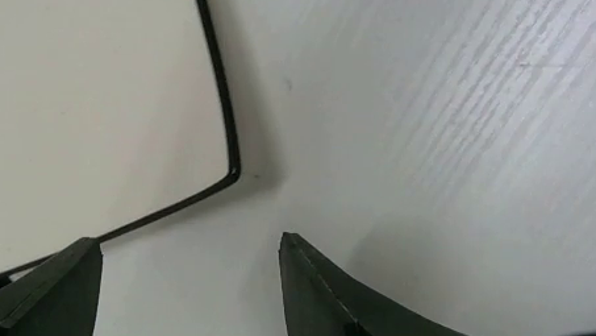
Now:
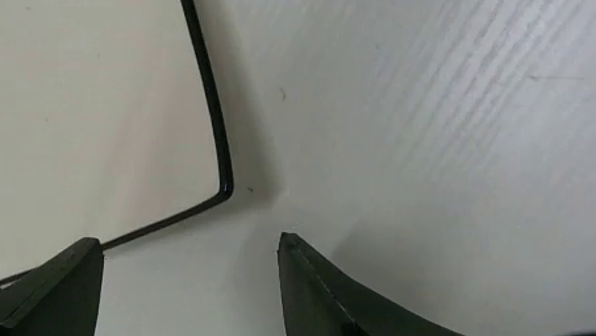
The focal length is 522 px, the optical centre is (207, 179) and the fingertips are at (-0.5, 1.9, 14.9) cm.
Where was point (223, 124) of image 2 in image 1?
[231, 113]
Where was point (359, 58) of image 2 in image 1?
[361, 50]
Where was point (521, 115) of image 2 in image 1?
[512, 100]
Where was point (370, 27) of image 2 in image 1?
[371, 20]
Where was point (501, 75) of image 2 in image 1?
[493, 64]
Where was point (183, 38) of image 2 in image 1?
[196, 34]
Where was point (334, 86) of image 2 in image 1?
[338, 76]
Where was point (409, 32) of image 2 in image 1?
[408, 25]
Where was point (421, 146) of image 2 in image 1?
[419, 131]
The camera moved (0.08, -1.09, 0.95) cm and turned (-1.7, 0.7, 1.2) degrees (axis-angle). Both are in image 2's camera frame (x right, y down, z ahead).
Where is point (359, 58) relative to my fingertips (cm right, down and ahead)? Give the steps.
Match in image 1: (361, 50)
Lens distortion: small
Without the rotation = (361, 50) rotated by (1.7, -0.7, -1.2) degrees = (352, 31)
Parallax in y = 31 - 58 = -27 px
Pixels from centre = 31 - 179 = -148 px
Depth = (focal length × move down - pixels from centre × move ahead) / parallax = (522 × (-1.09) - (-148) × 0.95) / (-27) = (-568.98 - (-140.6)) / (-27) = -428.38 / (-27) = 15.9 cm
Right of the camera = (x - centre x) × depth / focal length = (359 - 207) × 15.9 / 522 = 4.6 cm
Down from the camera = (y - centre y) × depth / focal length = (58 - 179) × 15.9 / 522 = -3.7 cm
Offset = (right, down, depth) - fingertips = (4.6, -3.7, 15.9) - (-0.5, 1.9, 14.9) = (5.1, -5.6, 1.0) cm
Between the fingers? no
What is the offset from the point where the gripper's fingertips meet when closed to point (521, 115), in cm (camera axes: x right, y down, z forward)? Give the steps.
Match in image 1: (512, 100)
Lens distortion: small
Without the rotation = (512, 100) rotated by (1.7, -0.7, -1.2) degrees = (503, 78)
Parallax in y = 78 - 115 = -37 px
Pixels from centre = 78 - 179 = -101 px
Depth = (focal length × move down - pixels from centre × move ahead) / parallax = (522 × (-1.09) - (-101) × 0.95) / (-37) = (-568.98 - (-95.95)) / (-37) = -473.03 / (-37) = 12.8 cm
Right of the camera = (x - centre x) × depth / focal length = (521 - 207) × 12.8 / 522 = 7.7 cm
Down from the camera = (y - centre y) × depth / focal length = (115 - 179) × 12.8 / 522 = -1.6 cm
Offset = (right, down, depth) - fingertips = (7.7, -1.6, 12.8) - (-0.5, 1.9, 14.9) = (8.2, -3.5, -2.1) cm
Between the fingers? no
